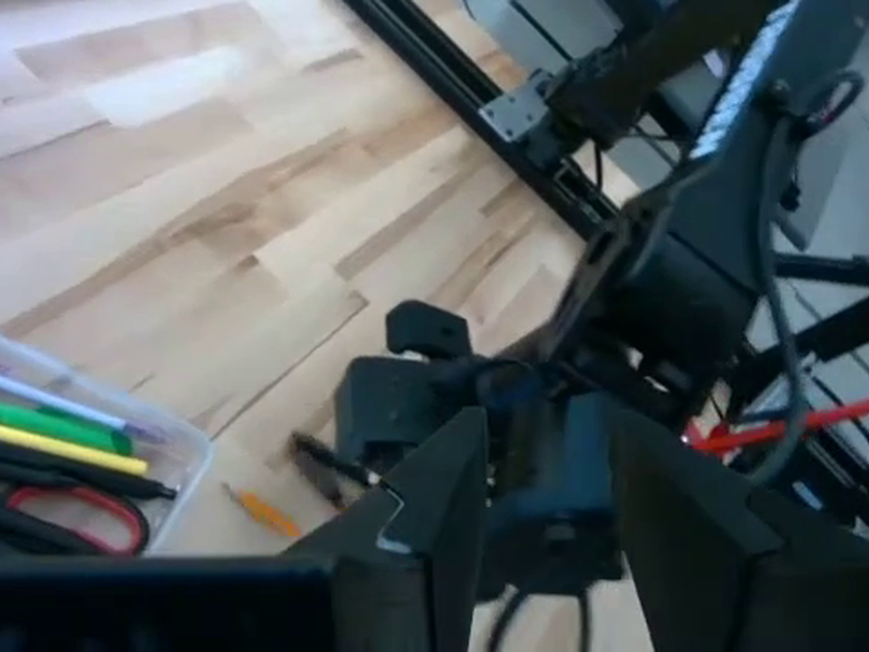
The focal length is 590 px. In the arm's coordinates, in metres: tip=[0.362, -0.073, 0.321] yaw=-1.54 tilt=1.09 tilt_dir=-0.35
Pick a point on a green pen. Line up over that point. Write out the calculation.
Green pen: pixel (66, 428)
Spot straight below the gripper: (180, 636)
Error right in the picture: about -0.090 m
Error up in the picture: about 0.096 m
Picture right, in the arm's axes = (cos(yaw), sin(yaw)) = (cos(-1.54), sin(-1.54)) = (0.031, -1.000)
Picture up, in the arm's axes = (-sin(yaw), cos(yaw)) = (1.000, 0.031)
Move = error right * picture right + error up * picture up = -0.090 * (0.031, -1.000) + 0.096 * (1.000, 0.031) = (0.093, 0.093) m
New position = tip + move = (0.362, -0.073) + (0.093, 0.093) = (0.455, 0.020) m
Length of the move = sqrt(0.093^2 + 0.093^2) = 0.132 m
Lined up to begin with (within 0.02 m)? 0.132 >= 0.02, so no
